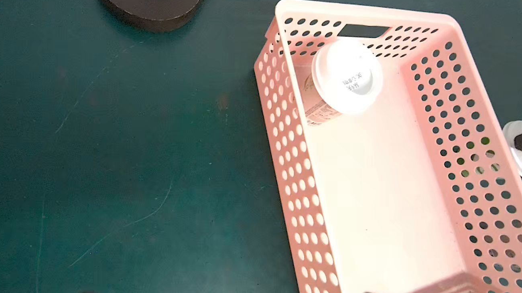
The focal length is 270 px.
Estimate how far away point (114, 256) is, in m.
0.23
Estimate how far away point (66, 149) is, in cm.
24.2
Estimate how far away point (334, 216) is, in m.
0.30
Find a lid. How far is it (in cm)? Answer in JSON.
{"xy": [348, 73], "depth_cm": 26.3}
